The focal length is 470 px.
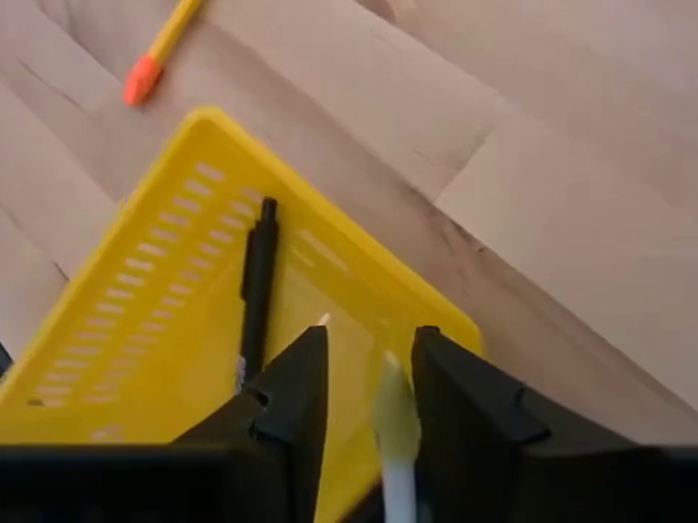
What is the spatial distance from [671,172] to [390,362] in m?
0.11

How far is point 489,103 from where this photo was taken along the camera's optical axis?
0.17 meters

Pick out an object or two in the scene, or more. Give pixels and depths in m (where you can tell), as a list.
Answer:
- black pen (256, 284): 0.187 m
- pale thin pencil (396, 422)

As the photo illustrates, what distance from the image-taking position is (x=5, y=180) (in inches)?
9.90

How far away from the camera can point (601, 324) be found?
0.16 metres

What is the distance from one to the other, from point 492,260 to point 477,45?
8.0 cm

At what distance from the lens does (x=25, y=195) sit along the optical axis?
24.6 cm

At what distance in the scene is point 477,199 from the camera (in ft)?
0.56

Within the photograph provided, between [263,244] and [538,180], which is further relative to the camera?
[263,244]

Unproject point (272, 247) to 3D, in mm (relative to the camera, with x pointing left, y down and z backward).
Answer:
(31, -5, -189)

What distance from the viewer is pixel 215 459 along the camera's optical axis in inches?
1.34

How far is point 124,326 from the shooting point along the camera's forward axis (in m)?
0.18

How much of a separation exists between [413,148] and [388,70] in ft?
0.11

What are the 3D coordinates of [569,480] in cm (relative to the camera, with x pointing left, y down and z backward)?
(-2.3, 2.3, -5.1)

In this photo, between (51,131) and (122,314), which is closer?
(122,314)

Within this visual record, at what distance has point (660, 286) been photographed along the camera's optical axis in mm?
151

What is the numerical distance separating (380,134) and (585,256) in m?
0.09

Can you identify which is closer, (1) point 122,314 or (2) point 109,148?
(1) point 122,314
